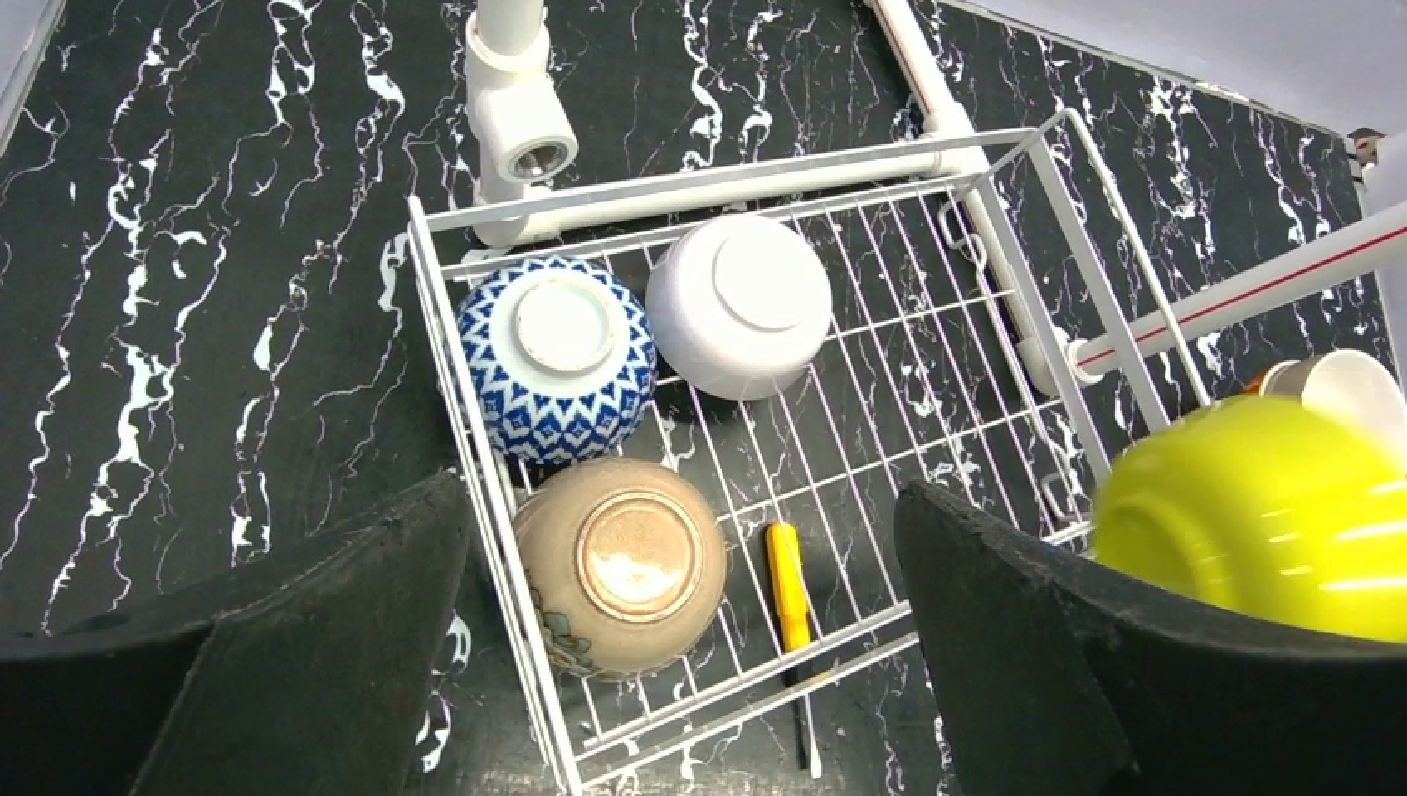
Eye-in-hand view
1. The blue-white patterned bowl seen at (x=555, y=327) to the yellow-green bowl seen at (x=1253, y=501), how far?
~274 millimetres.
2. Can you tell how far the blue-white patterned bowl seen at (x=555, y=327) is from the camera?
~342 millimetres.
3. the depth at the dish rack seen at (x=939, y=423)?
~515 millimetres.
4. What's farther from the viewpoint: the yellow-green bowl seen at (x=1253, y=501) or the tan bowl seen at (x=623, y=551)?
The tan bowl.
5. Exceeds 200 millimetres in width: the white bowl seen at (x=740, y=286)? Return a boolean.
False
